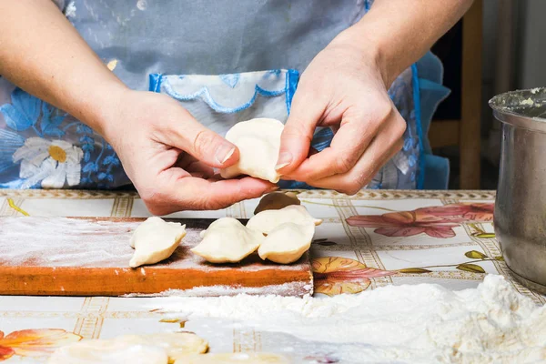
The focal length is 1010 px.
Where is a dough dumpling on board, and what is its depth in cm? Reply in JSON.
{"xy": [280, 218], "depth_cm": 75.7}
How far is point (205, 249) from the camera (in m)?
0.71
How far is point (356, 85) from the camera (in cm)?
75.4
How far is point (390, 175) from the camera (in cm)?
99.8
